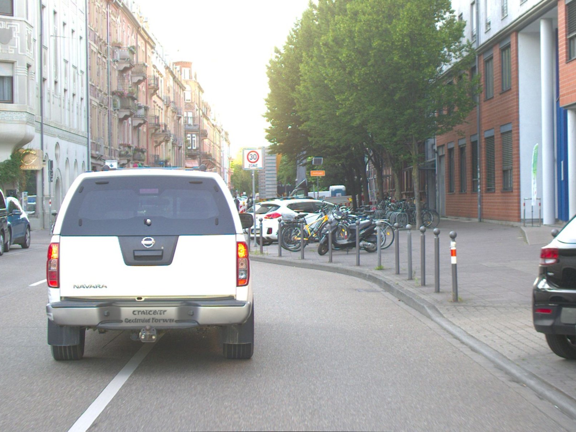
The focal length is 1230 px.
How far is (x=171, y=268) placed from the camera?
401 inches

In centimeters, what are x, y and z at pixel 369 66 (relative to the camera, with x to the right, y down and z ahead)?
(294, -539, 4471)

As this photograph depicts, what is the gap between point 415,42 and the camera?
4364cm

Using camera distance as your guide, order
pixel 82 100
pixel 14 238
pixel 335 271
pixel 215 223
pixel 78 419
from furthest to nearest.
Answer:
1. pixel 82 100
2. pixel 14 238
3. pixel 335 271
4. pixel 215 223
5. pixel 78 419

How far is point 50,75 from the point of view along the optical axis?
5918 cm

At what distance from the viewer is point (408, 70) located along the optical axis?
44.2m

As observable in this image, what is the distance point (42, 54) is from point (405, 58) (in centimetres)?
1777

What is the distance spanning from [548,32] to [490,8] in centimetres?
773

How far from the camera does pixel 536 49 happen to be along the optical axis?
146 ft

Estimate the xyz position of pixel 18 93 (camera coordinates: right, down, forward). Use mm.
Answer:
(-11426, -5137, 52112)

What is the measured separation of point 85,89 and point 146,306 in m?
61.2

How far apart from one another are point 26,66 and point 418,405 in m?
45.1

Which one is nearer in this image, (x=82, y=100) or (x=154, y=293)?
(x=154, y=293)

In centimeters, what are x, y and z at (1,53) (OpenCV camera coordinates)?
(-1184, -668, 5091)

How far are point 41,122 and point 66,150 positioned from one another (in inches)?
405

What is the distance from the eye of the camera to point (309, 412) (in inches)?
353

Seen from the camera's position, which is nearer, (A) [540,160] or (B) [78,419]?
(B) [78,419]

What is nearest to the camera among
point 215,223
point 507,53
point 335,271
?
point 215,223

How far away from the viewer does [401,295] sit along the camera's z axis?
19.8 m

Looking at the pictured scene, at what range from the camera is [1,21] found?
167ft

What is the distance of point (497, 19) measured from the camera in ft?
167

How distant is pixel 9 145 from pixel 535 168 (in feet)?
72.0

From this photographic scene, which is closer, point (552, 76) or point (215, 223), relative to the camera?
point (215, 223)
